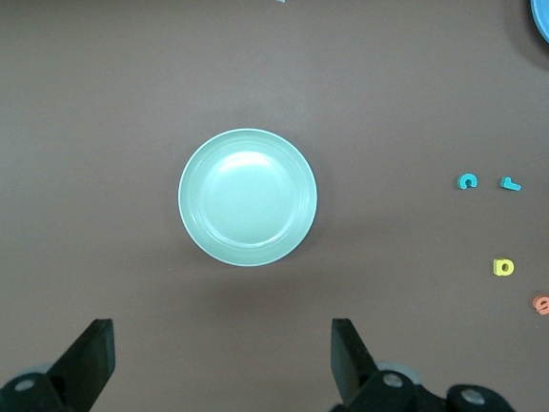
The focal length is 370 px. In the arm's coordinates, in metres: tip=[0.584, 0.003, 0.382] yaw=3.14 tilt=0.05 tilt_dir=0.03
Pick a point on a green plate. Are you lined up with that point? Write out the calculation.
Green plate: pixel (247, 190)
Going straight down, the gripper lands at: (252, 206)
Gap right in the image ≈ -0.008 m
Gap up in the image ≈ 0.024 m
Image right, in the arm's axes = (cos(yaw), sin(yaw)) = (cos(3.14), sin(3.14)) = (-1.000, 0.002)
Image up, in the arm's axes = (-sin(yaw), cos(yaw)) = (-0.002, -1.000)
Move = gap right · image right + gap up · image up = -0.008 · (-1.000, 0.002) + 0.024 · (-0.002, -1.000) = (0.008, -0.024) m
New position = tip + move = (0.584, 0.003) + (0.008, -0.024) = (0.592, -0.021) m
Length of the move = √(0.008² + (-0.024)²) = 0.025 m
Lined up (within 0.02 m)? 0.025 ≥ 0.02, so no
